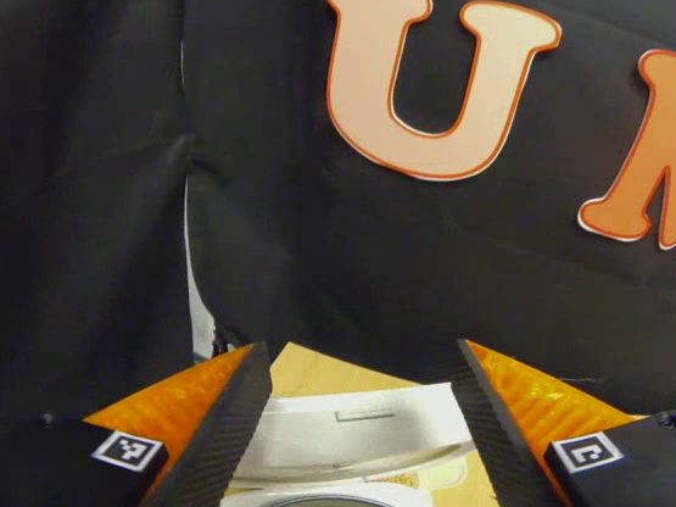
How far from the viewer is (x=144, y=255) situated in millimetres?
731

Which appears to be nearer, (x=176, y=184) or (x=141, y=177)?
(x=141, y=177)

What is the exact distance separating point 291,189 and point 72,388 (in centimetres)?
67.1

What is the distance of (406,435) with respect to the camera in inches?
6.94

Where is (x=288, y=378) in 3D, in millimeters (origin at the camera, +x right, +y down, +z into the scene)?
(-91, 258, 667)

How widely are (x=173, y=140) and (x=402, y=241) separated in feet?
1.571

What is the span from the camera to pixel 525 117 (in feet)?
1.431

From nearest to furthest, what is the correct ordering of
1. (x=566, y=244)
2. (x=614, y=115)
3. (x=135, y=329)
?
(x=614, y=115) → (x=566, y=244) → (x=135, y=329)

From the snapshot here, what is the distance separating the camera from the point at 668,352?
0.523m

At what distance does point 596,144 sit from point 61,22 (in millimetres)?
771

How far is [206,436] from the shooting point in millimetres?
93

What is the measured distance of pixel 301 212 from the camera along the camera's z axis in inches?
28.86

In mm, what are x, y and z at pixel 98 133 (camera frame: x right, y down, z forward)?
(-394, -199, 515)

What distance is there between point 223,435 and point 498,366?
0.095m

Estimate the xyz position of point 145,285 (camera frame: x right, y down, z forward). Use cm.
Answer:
(-41.2, 9.3, 76.6)

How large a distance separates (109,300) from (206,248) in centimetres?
26.3

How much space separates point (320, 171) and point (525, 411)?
23.38 inches

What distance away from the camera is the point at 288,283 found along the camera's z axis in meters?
0.870

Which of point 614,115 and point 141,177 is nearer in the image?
point 614,115

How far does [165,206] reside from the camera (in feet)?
2.383

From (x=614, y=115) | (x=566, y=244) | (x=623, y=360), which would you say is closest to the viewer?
(x=614, y=115)

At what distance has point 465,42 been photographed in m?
0.413

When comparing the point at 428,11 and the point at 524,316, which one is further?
the point at 524,316
